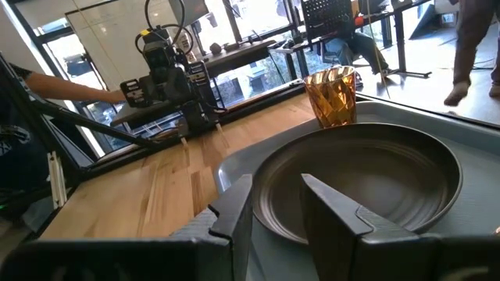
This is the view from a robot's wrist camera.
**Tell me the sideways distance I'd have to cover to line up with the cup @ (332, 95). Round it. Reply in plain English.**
Measured left/right from the fingertips, the cup @ (332, 95) sits 13 cm right.

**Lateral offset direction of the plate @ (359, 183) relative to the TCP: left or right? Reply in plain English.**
Measured against the claw, the plate @ (359, 183) lies right.

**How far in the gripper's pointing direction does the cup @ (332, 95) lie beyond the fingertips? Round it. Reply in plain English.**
The cup @ (332, 95) lies ahead of the gripper tips, along the gripper axis, by 36 cm.

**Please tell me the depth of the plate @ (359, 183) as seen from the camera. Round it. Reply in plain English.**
The estimated depth of the plate @ (359, 183) from the camera is 33 cm.

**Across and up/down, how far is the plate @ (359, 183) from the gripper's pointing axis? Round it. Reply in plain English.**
The alignment correction needed for the plate @ (359, 183) in gripper coordinates is 13 cm right and 11 cm down.

